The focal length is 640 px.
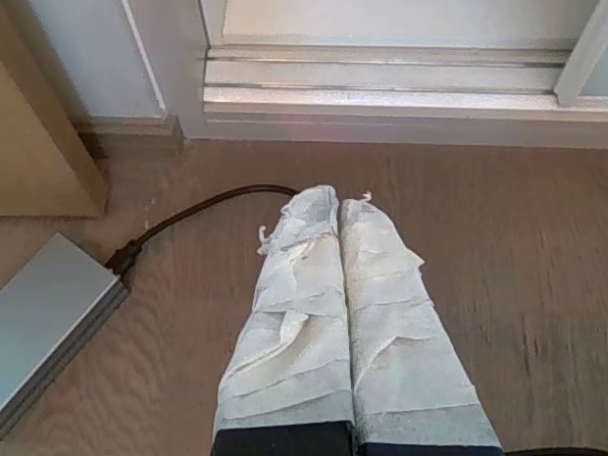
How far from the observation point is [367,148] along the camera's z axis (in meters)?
0.84

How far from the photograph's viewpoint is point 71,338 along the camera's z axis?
68.4cm

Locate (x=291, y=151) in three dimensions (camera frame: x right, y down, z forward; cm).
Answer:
(-1.8, -10.0, 84.3)

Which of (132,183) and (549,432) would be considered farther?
(132,183)

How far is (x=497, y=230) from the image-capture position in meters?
0.80

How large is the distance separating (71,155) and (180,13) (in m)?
0.19

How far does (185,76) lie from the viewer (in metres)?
0.74

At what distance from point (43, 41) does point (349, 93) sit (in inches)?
14.09

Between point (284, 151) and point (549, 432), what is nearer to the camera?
point (549, 432)

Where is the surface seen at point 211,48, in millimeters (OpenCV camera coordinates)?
(-121, -232, 827)

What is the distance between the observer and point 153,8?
2.062 feet

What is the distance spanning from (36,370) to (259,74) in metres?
0.44

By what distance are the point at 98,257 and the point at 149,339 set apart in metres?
0.13

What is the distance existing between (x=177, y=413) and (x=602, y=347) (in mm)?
480

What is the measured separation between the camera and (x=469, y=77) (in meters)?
0.81

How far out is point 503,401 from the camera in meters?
0.70

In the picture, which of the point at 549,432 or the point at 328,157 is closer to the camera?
the point at 549,432

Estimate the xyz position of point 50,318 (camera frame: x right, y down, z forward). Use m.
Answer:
(-0.276, 0.098, 0.681)

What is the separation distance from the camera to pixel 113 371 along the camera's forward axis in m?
0.71

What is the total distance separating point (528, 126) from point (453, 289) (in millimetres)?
231

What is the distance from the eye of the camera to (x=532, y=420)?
0.70m
